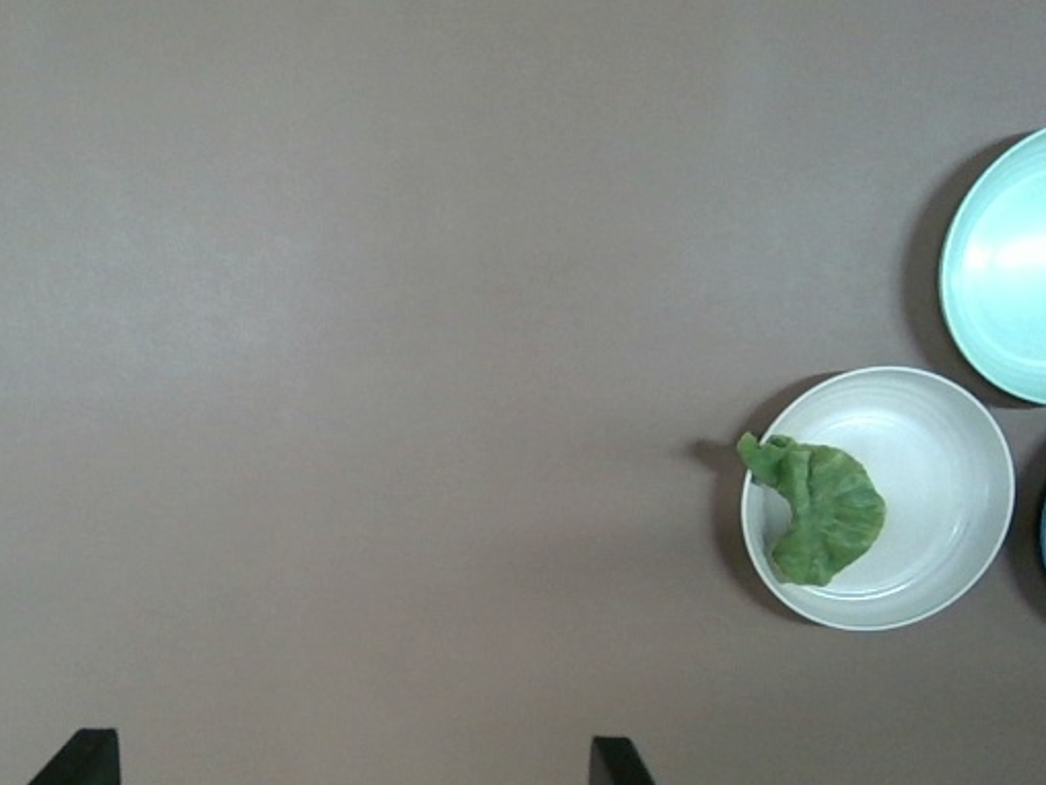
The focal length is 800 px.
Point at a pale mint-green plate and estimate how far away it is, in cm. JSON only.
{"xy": [1016, 260], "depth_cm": 56.6}
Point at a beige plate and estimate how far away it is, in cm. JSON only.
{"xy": [925, 516], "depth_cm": 59.9}
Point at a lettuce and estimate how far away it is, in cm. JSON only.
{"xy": [822, 507], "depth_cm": 59.6}
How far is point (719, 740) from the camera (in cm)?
63.9
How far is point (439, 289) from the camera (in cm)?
59.0
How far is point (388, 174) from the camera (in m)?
0.58
